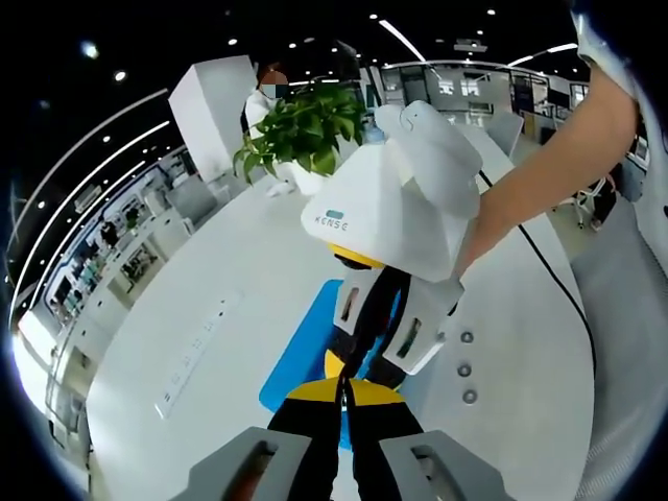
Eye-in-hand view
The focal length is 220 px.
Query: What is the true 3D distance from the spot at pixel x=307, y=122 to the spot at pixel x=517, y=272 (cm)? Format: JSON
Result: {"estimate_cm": 52.5}
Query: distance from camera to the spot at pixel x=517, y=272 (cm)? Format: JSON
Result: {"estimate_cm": 27.0}
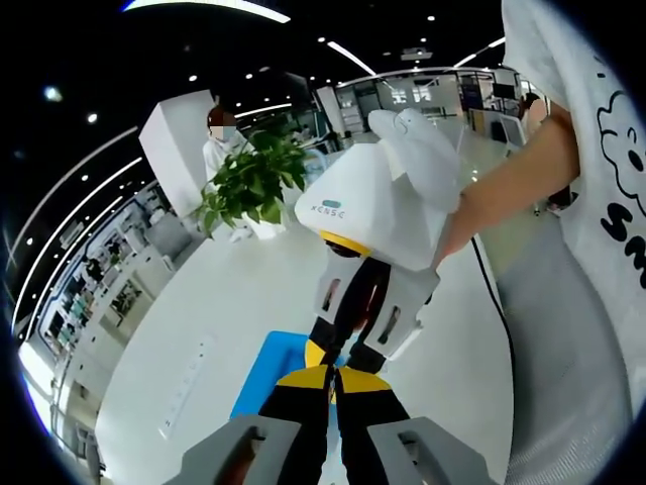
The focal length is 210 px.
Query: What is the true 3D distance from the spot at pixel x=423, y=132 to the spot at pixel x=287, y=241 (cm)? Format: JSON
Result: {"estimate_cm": 58.1}
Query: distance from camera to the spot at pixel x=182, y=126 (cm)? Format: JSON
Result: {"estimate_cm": 159.5}
